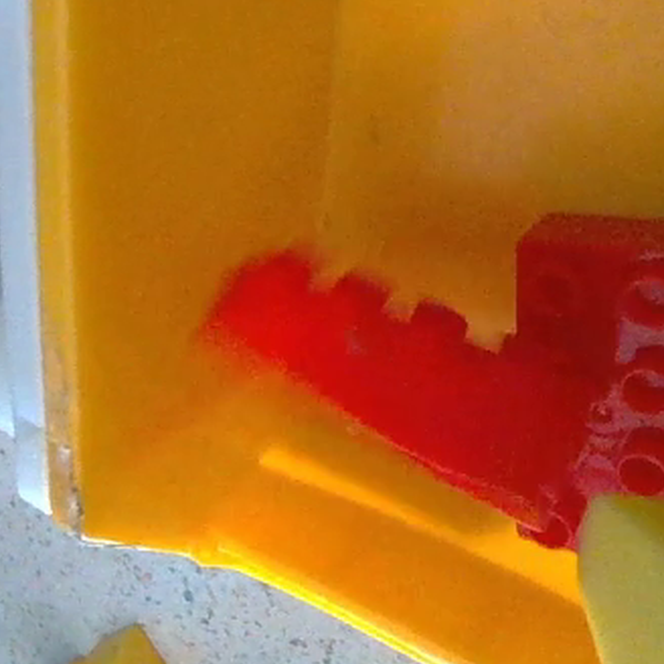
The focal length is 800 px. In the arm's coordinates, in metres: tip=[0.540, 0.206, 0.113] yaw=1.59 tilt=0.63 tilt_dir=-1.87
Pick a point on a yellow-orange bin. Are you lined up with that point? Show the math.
Yellow-orange bin: pixel (381, 5)
Spot straight below the gripper: (453, 374)
Offset right in the image ≈ -0.035 m
Offset up in the image ≈ 0.062 m
Image right, in the arm's axes = (cos(yaw), sin(yaw)) = (cos(1.59), sin(1.59)) = (-0.019, 1.000)
Image up, in the arm's axes = (-sin(yaw), cos(yaw)) = (-1.000, -0.019)
Move = offset right × image right + offset up × image up = -0.035 × (-0.019, 1.000) + 0.062 × (-1.000, -0.019) = (-0.061, -0.036) m
Goal = tip + move = (0.540, 0.206) + (-0.061, -0.036) = (0.479, 0.170) m
Distance to move = √((-0.061)² + (-0.036)²) = 0.071 m
Lined up (within 0.02 m)? 0.071 ≥ 0.02, so no
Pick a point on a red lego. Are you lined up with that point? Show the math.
Red lego: pixel (553, 420)
Spot straight below the gripper: (453, 374)
Offset right in the image ≈ 0.016 m
Offset up in the image ≈ -0.005 m
Image right, in the arm's axes = (cos(yaw), sin(yaw)) = (cos(1.59), sin(1.59)) = (-0.019, 1.000)
Image up, in the arm's axes = (-sin(yaw), cos(yaw)) = (-1.000, -0.019)
Move = offset right × image right + offset up × image up = 0.016 × (-0.019, 1.000) + (-0.005) × (-1.000, -0.019) = (0.005, 0.016) m
Goal = tip + move = (0.540, 0.206) + (0.005, 0.016) = (0.545, 0.222) m
Distance to move = √(0.005² + 0.016²) = 0.017 m
Lined up (within 0.02 m)? 0.017 < 0.02, so yes
